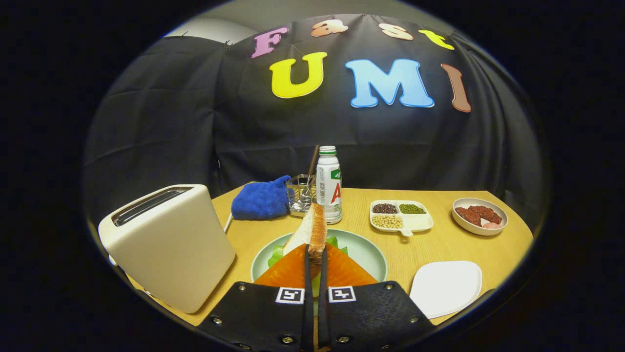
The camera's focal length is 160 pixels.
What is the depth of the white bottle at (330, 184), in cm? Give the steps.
True size ≈ 5.8 cm
Opposite edges: (315, 185), (341, 184)
Size in pixels = √((341 − 315)² + (185 − 184)²) = 26 px
Distance = focal length × true size / size in pixels = 160 × 5.8 / 26 = 35.7 cm
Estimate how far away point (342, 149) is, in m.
0.648
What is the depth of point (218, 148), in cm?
89.1
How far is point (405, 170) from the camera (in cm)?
58.6
